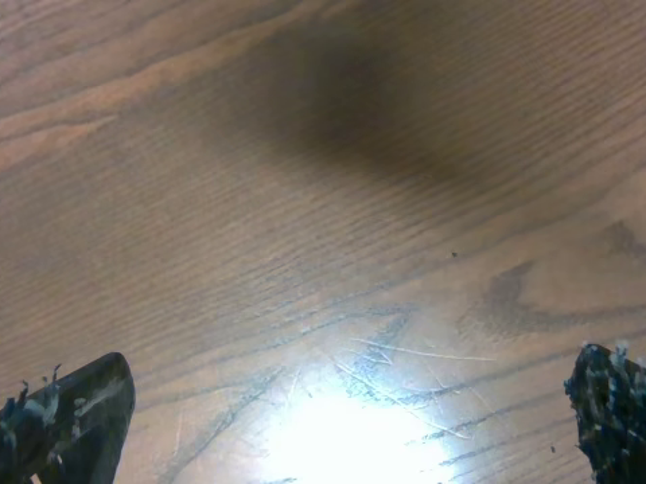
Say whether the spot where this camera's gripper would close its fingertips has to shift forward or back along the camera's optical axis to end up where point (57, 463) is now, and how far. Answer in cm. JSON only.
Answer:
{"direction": "back", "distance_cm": 2.2}

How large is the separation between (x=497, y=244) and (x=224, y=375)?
17.7 cm

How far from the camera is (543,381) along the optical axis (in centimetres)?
24.1

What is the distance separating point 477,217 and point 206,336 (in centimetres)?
17.3

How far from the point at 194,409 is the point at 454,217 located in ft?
0.62

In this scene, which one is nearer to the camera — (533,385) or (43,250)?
(533,385)

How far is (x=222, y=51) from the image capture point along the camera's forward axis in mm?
265

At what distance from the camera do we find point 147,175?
0.27 m

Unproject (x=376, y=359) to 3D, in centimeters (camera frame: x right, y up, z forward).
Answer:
(3.1, -6.8, 25.1)

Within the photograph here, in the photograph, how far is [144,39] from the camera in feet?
0.89

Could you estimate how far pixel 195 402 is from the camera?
0.26m

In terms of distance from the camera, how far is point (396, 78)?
0.25m

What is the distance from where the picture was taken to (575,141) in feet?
0.80

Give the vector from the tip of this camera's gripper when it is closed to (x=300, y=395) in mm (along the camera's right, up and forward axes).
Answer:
(-17, -55, 160)

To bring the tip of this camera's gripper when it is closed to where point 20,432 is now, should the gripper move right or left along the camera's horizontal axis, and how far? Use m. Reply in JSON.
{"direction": "left", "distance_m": 0.048}

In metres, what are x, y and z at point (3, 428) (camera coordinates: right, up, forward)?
(-0.046, -0.027, 0.065)

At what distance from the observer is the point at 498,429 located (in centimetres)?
24.3

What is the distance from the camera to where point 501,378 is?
0.24 metres

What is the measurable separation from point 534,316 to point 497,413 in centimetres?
5.9

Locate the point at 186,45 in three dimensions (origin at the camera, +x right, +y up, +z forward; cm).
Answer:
(-8.3, 12.0, 26.8)

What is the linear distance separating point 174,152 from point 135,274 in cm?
7.7

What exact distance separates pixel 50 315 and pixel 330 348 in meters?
0.17

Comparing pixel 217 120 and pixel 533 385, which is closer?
pixel 533 385

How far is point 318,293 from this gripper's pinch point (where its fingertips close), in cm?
16.1
